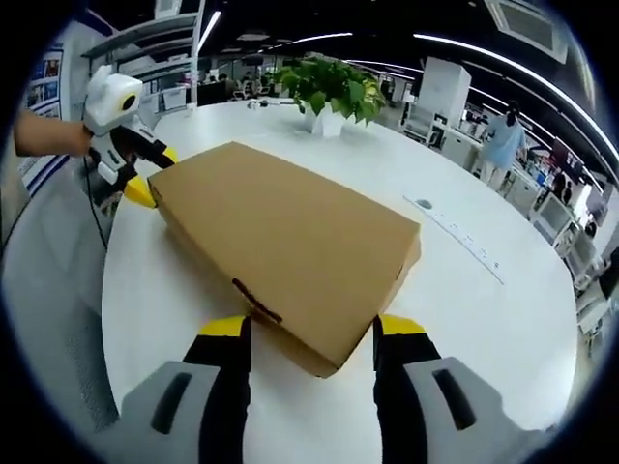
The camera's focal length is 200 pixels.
Where along the depth axis is the plant at [329, 92], counting from the camera? Use m. A rough figure will do.
Answer: ~0.53 meters
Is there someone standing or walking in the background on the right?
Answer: Yes, there is.
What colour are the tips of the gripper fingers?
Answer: Yellow
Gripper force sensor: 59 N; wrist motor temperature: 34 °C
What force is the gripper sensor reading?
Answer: 59 N
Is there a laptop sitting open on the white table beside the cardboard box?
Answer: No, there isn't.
